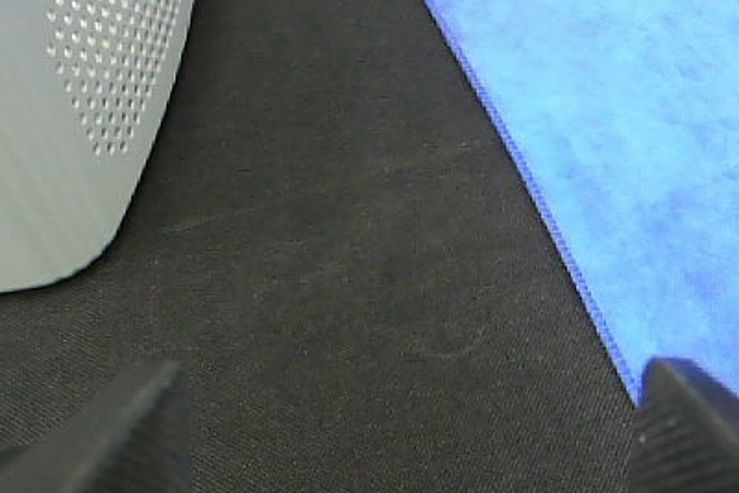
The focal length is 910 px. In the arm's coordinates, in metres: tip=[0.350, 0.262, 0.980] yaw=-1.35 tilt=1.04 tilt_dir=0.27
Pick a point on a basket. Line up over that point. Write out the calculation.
Basket: pixel (8, 96)
Going straight down, the gripper lands: below the picture
Error right in the picture ≈ -0.164 m
Error up in the picture ≈ 0.200 m
Picture right, in the arm's axes = (cos(yaw), sin(yaw)) = (cos(-1.35), sin(-1.35)) = (0.219, -0.976)
Picture up, in the arm's axes = (-sin(yaw), cos(yaw)) = (0.976, 0.219)
Move = error right * picture right + error up * picture up = -0.164 * (0.219, -0.976) + 0.200 * (0.976, 0.219) = (0.159, 0.204) m
New position = tip + move = (0.350, 0.262) + (0.159, 0.204) = (0.509, 0.466) m
Distance to move = sqrt(0.159^2 + 0.204^2) = 0.259 m
Lined up to begin with (within 0.02 m)? 0.259 >= 0.02, so no
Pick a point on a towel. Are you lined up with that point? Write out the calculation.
Towel: pixel (708, 80)
Going straight down, the gripper lands: below the picture
Error right in the picture ≈ 0.152 m
Error up in the picture ≈ 0.313 m
Picture right, in the arm's axes = (cos(yaw), sin(yaw)) = (cos(-1.35), sin(-1.35)) = (0.219, -0.976)
Picture up, in the arm's axes = (-sin(yaw), cos(yaw)) = (0.976, 0.219)
Move = error right * picture right + error up * picture up = 0.152 * (0.219, -0.976) + 0.313 * (0.976, 0.219) = (0.339, -0.080) m
New position = tip + move = (0.350, 0.262) + (0.339, -0.080) = (0.689, 0.182) m
Distance to move = sqrt(0.339^2 + (-0.080)^2) = 0.348 m
Lined up (within 0.02 m)? 0.348 >= 0.02, so no
